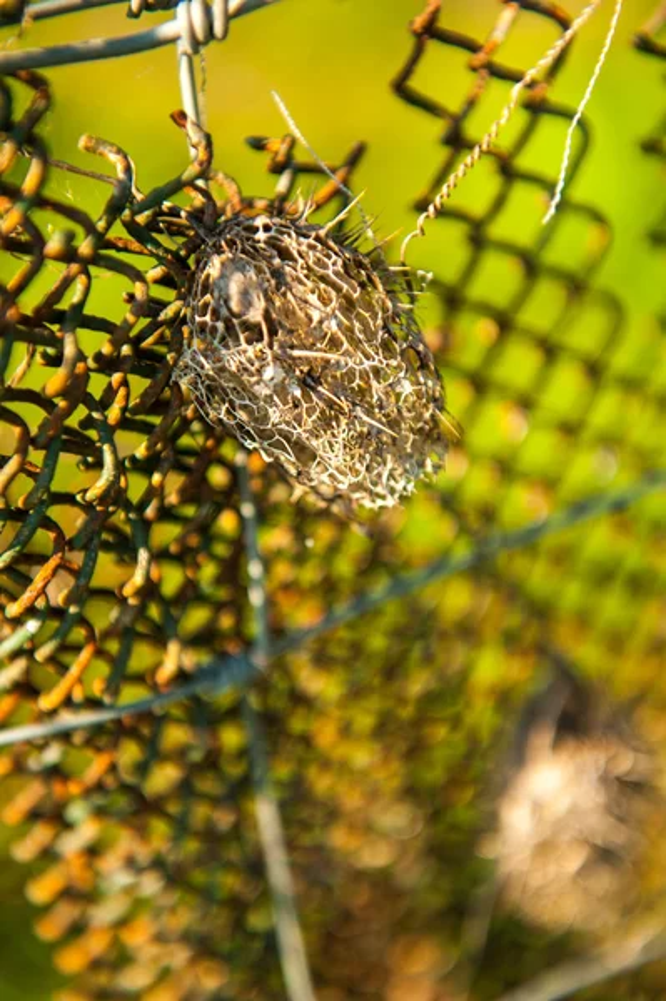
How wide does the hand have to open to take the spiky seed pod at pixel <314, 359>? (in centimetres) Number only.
3.3
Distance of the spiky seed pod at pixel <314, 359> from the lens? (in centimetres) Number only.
22.3
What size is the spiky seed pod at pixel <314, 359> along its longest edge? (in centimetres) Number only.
4.7
